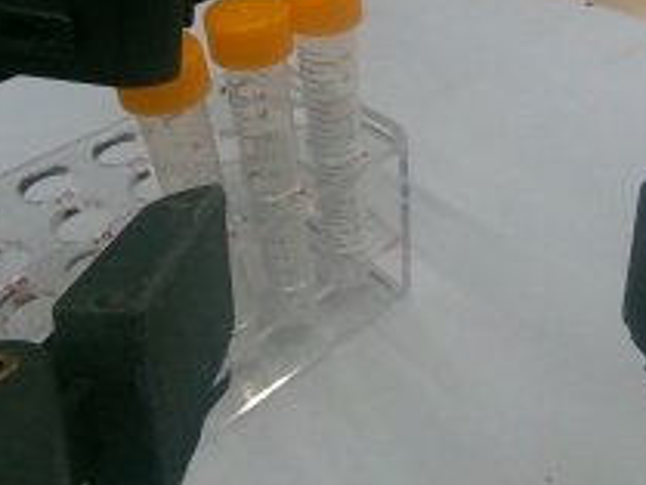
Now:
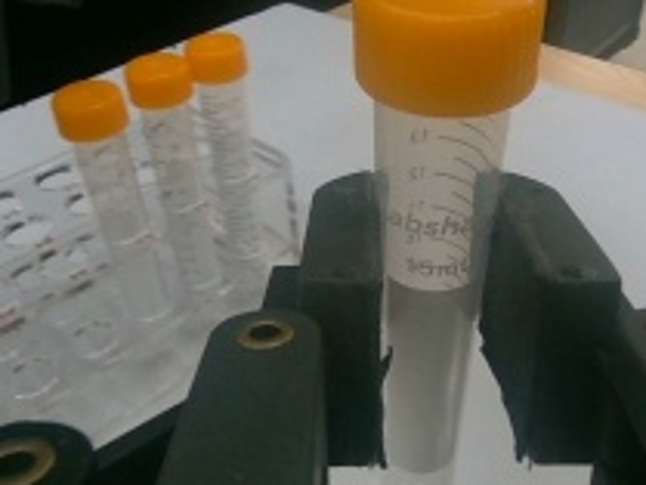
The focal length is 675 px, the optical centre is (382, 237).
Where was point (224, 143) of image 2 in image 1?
[326, 112]
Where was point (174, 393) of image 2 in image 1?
[257, 415]
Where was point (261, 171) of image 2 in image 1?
[370, 147]
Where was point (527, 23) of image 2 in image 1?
moved
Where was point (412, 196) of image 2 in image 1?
moved
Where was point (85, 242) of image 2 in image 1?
hidden
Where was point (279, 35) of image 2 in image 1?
out of view
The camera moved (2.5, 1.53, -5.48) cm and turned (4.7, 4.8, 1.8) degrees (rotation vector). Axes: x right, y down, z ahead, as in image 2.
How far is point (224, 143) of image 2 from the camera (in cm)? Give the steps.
Same point in image 1: (326, 112)
Lens distortion: small
Corrected for the turn = (326, 112) rotated by (-4.7, -4.8, -1.8) degrees = (266, 170)
Disparity in x = 266 - 224 = 42 px
Pixels from centre = 266 - 382 = -116 px
Depth = (focal length · move right - pixels from centre · move ahead) / disparity = (675 · 2.5 - (-116) · (-5.48)) / 42 = (1687.5 - 635.68) / 42 = 1051.82 / 42 = 25.0 cm
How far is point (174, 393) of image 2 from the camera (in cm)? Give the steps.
Same point in image 1: (257, 415)
Lens distortion: small
Corrected for the turn = (257, 415) rotated by (-4.7, -4.8, -1.8) degrees = (200, 485)
Disparity in y = 485 - 393 = 92 px
Pixels from centre = 485 - 237 = 248 px
Depth = (focal length · move down - pixels from centre · move ahead) / disparity = (675 · 1.53 - 248 · (-5.48)) / 92 = (1032.75 - (-1359.04)) / 92 = 2391.79 / 92 = 26.0 cm
